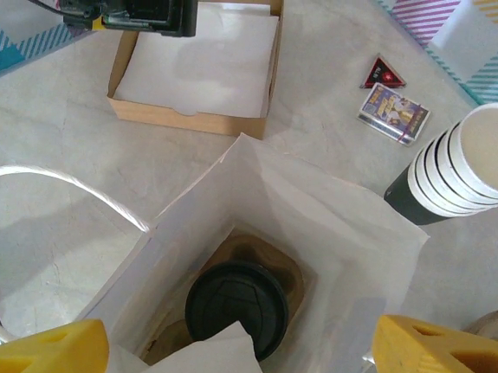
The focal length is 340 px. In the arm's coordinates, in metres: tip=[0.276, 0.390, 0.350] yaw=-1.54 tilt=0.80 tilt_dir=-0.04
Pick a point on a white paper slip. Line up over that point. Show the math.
White paper slip: pixel (195, 368)
Going straight down, the gripper lands at: (223, 331)
Offset right in the image ≈ -0.020 m
Offset up in the image ≈ -0.024 m
Image right, in the arm's axes = (cos(yaw), sin(yaw)) = (cos(-1.54), sin(-1.54)) = (0.031, -1.000)
Image up, in the arm's axes = (-sin(yaw), cos(yaw)) = (1.000, 0.031)
Move = offset right × image right + offset up × image up = -0.020 × (0.031, -1.000) + (-0.024) × (1.000, 0.031) = (-0.025, 0.019) m
Goal = tip + move = (0.276, 0.390) + (-0.025, 0.019) = (0.251, 0.409) m
Length of the move = √((-0.025)² + 0.019²) = 0.031 m
Lined up before the move (within 0.02 m)? 0.031 ≥ 0.02, so no
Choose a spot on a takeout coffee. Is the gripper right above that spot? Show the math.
Takeout coffee: pixel (237, 308)
Going straight down, the gripper lands at: (223, 331)
Offset right in the image ≈ 0.013 m
Offset up in the image ≈ 0.018 m
Image right, in the arm's axes = (cos(yaw), sin(yaw)) = (cos(-1.54), sin(-1.54)) = (0.031, -1.000)
Image up, in the arm's axes = (-sin(yaw), cos(yaw)) = (1.000, 0.031)
Move = offset right × image right + offset up × image up = 0.013 × (0.031, -1.000) + 0.018 × (1.000, 0.031) = (0.018, -0.012) m
Goal = tip + move = (0.276, 0.390) + (0.018, -0.012) = (0.294, 0.378) m
Length of the move = √(0.018² + (-0.012)²) = 0.022 m
Lined up (within 0.02 m)? 0.022 ≥ 0.02, so no
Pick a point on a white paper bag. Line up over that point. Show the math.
White paper bag: pixel (342, 250)
Going straight down, the gripper lands at: (223, 331)
Offset right in the image ≈ 0.088 m
Offset up in the image ≈ 0.056 m
Image right, in the arm's axes = (cos(yaw), sin(yaw)) = (cos(-1.54), sin(-1.54)) = (0.031, -1.000)
Image up, in the arm's axes = (-sin(yaw), cos(yaw)) = (1.000, 0.031)
Move = offset right × image right + offset up × image up = 0.088 × (0.031, -1.000) + 0.056 × (1.000, 0.031) = (0.059, -0.086) m
Goal = tip + move = (0.276, 0.390) + (0.059, -0.086) = (0.335, 0.304) m
Length of the move = √(0.059² + (-0.086)²) = 0.104 m
Lined up before the move (within 0.02 m)? 0.104 ≥ 0.02, so no
